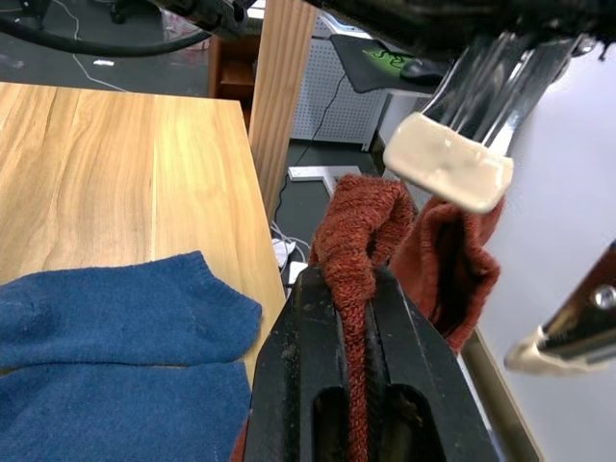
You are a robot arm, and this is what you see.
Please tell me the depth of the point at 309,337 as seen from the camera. approximately 0.06 metres
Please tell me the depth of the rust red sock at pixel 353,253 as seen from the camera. approximately 0.08 metres
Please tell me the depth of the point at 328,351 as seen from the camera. approximately 0.06 metres
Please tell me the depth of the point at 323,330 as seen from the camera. approximately 0.07 metres
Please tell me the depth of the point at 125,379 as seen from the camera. approximately 0.24 metres
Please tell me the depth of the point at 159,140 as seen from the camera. approximately 0.44 metres
